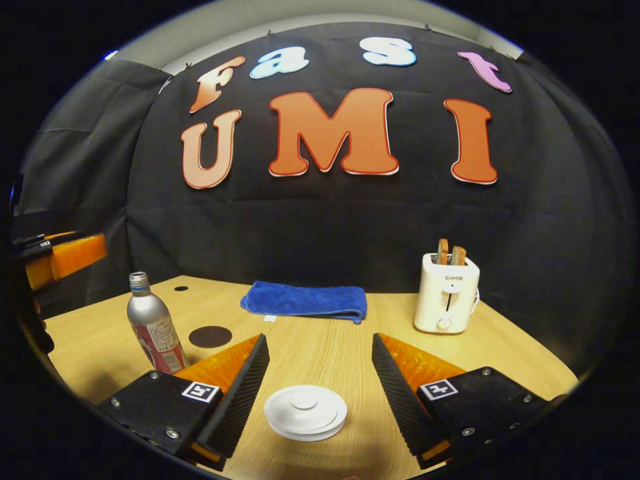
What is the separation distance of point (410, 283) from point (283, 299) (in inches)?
14.76

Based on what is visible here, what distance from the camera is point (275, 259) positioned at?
658 mm

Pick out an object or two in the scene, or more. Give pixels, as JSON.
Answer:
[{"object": "teacup lid", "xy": [305, 412]}]

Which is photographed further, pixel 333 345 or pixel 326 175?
pixel 326 175

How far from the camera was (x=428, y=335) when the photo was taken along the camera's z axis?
0.378m

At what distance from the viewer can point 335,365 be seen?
12.46 inches

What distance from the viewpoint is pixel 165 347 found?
0.199m

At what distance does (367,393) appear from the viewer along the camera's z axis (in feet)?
0.775

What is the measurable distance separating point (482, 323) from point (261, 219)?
2.298 ft

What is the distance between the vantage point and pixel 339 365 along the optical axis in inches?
12.35

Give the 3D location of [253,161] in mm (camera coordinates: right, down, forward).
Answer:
(-202, -273, 591)

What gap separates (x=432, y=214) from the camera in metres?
0.522

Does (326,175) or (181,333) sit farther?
(326,175)

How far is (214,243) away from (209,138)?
44.3 centimetres

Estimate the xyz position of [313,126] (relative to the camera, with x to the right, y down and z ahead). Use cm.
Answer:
(-1.7, -37.7, 54.2)

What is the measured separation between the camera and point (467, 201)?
1.573ft

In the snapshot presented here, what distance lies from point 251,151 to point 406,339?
71.0 centimetres
